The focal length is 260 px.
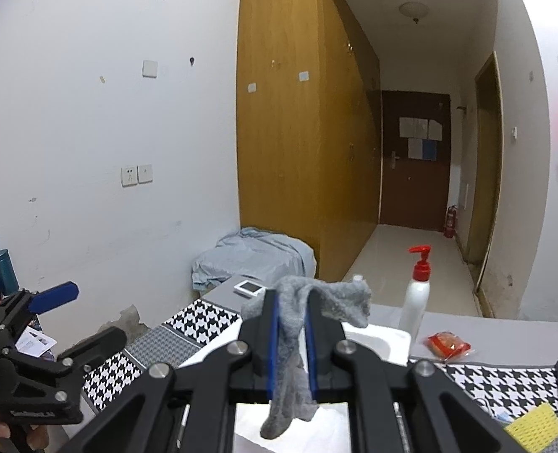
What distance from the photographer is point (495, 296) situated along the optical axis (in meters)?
1.261

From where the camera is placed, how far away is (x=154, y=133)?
3.578ft

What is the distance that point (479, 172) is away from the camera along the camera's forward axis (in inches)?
78.04

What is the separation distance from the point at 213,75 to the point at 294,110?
1.790ft

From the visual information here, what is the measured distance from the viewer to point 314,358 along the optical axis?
0.247 ft

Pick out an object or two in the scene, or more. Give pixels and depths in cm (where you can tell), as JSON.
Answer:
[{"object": "white foam box", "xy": [390, 342], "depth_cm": 20.6}, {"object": "yellow sponge", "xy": [535, 428]}, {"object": "grey sock", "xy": [289, 365], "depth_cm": 11.5}, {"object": "white pump bottle", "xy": [415, 303], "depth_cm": 33.1}, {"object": "red packet", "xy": [449, 344], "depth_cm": 34.3}]

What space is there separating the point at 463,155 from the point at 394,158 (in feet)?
3.435

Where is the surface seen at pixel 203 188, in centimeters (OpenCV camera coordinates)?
(-44.0, -22.0, 143.6)

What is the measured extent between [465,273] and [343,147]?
1770 mm

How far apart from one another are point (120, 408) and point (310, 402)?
0.089 meters

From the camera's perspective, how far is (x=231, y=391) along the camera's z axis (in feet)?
0.212

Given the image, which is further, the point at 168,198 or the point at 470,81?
the point at 470,81

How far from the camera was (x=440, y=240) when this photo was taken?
116.11 inches

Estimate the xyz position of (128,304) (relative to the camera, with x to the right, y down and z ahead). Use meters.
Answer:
(-0.738, 0.375, 1.058)

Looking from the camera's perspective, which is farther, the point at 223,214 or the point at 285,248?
the point at 223,214

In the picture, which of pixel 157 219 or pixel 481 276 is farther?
pixel 481 276

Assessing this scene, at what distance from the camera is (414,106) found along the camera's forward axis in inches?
119.25

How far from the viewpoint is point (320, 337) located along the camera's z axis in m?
0.084
